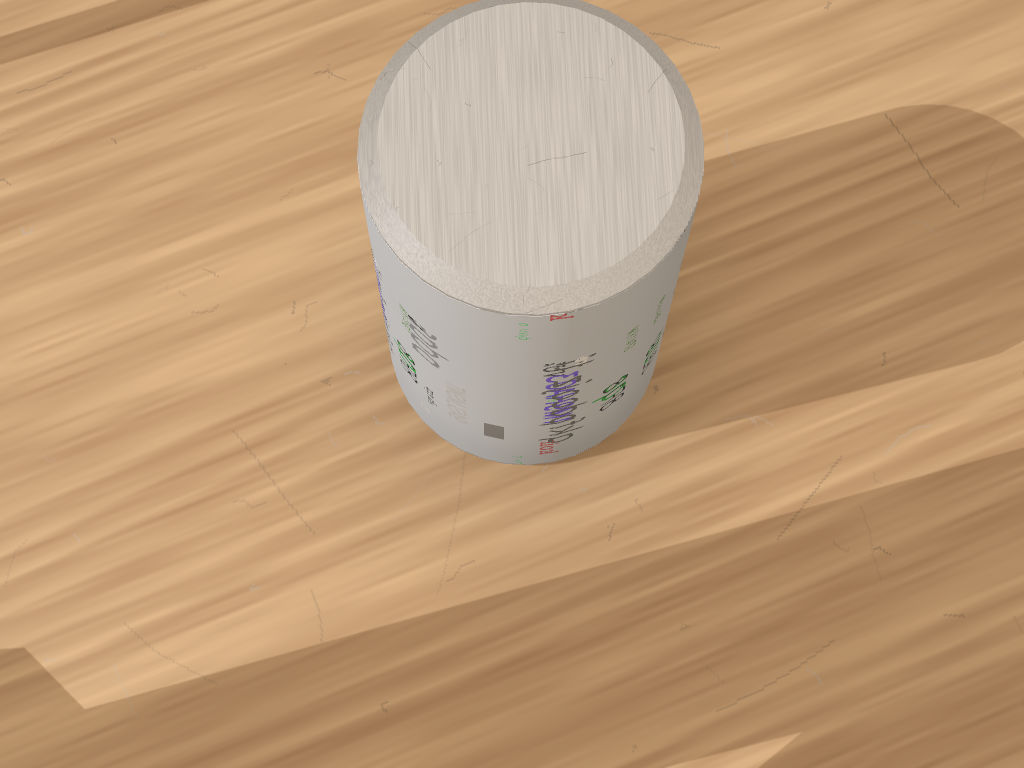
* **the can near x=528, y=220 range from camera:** 361mm
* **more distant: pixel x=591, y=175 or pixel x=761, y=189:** pixel x=761, y=189
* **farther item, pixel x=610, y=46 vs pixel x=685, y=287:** pixel x=685, y=287
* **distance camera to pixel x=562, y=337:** 375mm
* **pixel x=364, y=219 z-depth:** 491mm
